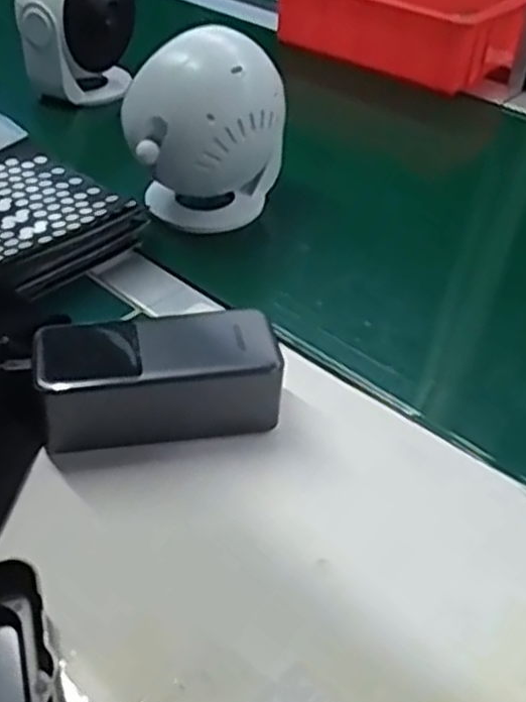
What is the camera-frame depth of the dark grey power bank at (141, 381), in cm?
42.8
